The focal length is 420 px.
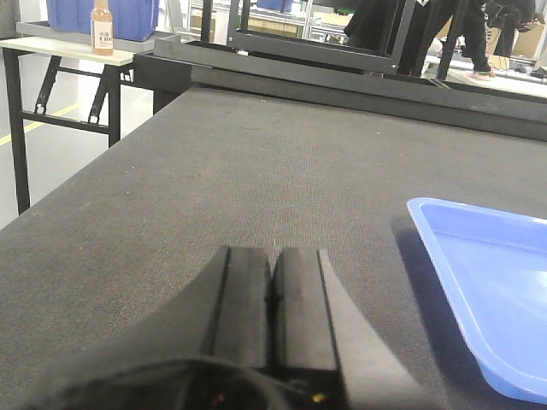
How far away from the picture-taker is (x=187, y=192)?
48.4 centimetres

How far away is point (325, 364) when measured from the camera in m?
0.071

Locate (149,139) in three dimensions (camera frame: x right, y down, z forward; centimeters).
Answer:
(-16.9, -6.9, 62.7)

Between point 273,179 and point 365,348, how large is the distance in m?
0.482

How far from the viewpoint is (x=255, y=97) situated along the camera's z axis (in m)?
0.960

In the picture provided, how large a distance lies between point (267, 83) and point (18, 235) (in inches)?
27.56

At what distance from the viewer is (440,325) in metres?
0.334

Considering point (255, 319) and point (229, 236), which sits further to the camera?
point (229, 236)

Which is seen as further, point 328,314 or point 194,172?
point 194,172

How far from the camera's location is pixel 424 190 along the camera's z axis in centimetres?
60.4

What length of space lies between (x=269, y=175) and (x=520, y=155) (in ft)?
1.858

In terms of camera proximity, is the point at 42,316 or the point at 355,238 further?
the point at 355,238

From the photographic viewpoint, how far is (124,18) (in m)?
1.498

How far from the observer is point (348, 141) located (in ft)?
2.495

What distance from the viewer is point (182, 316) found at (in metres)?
0.079

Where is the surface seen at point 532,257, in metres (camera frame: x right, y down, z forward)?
(0.290, 0.077, 0.459)

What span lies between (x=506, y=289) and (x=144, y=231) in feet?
1.118

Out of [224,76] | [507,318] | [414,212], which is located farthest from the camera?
[224,76]

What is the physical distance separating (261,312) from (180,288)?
0.259 meters

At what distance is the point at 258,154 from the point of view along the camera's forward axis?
0.635m

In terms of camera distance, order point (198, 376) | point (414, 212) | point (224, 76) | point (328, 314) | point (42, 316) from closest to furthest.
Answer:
point (198, 376)
point (328, 314)
point (42, 316)
point (414, 212)
point (224, 76)

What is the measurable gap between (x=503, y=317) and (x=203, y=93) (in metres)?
0.732

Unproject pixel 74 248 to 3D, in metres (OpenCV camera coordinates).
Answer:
(-0.158, 0.052, 0.356)
